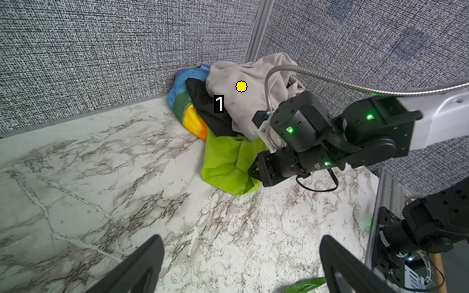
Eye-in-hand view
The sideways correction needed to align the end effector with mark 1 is 6 millimeters to the right.
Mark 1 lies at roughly 437 millimeters from the camera.
